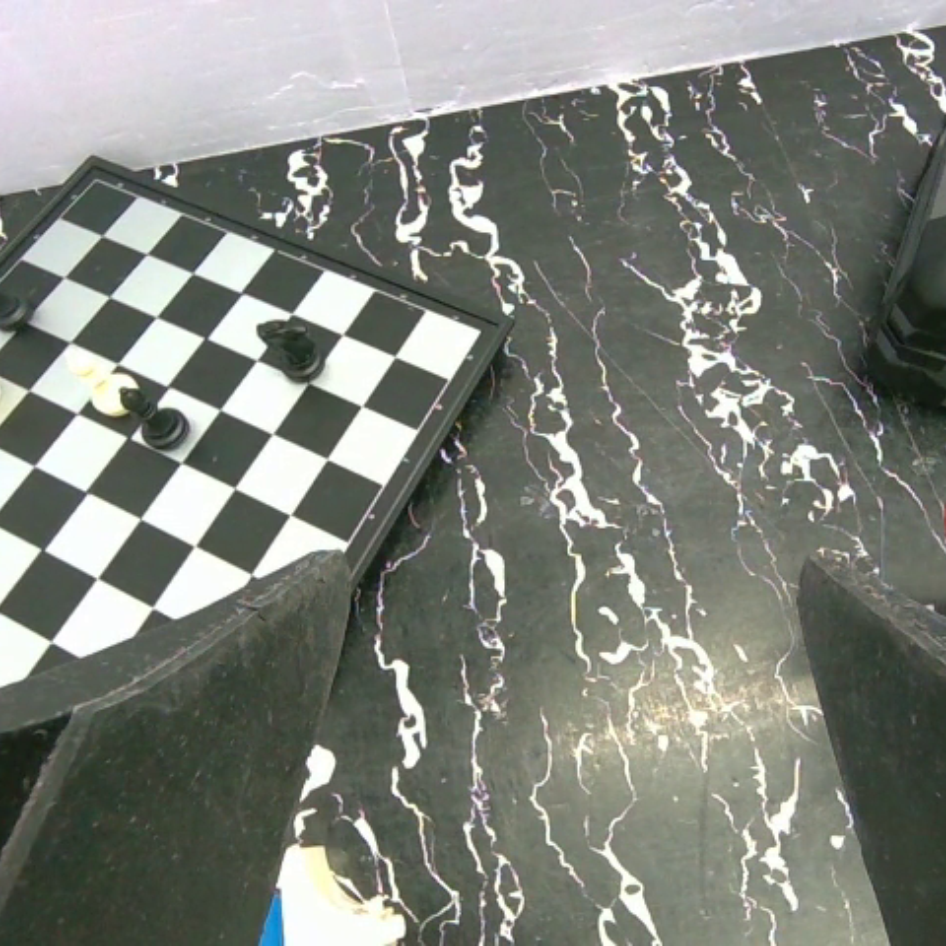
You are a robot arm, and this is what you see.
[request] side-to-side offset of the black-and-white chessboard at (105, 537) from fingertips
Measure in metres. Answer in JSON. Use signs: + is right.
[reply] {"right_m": -0.246}
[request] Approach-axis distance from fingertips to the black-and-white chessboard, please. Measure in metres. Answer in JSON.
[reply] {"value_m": 0.149}
